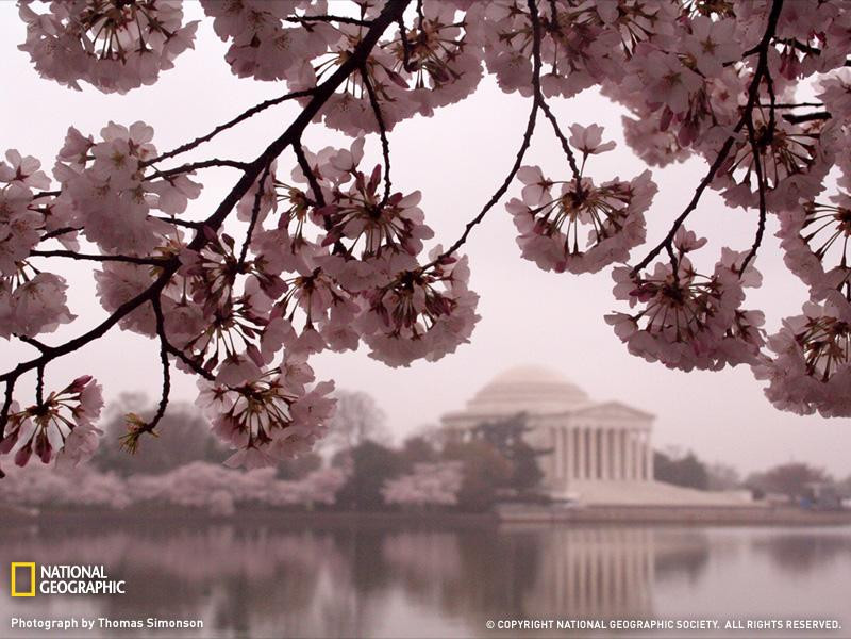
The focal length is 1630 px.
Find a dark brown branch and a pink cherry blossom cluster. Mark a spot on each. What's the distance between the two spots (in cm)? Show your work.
Dark brown branch: pixel (230, 125), depth: about 126.9 cm
Pink cherry blossom cluster: pixel (689, 311), depth: about 127.5 cm
Offset across the image: about 38.6 cm
Depth offset = 127.5 - 126.9 = 0.6 cm
Distance = sqrt(offset across the image^2 + depth offset^2) = sqrt(38.6^2 + 0.6^2) = 38.6 cm
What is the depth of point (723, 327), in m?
1.273
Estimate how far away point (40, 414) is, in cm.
127.2
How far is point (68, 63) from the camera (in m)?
1.277
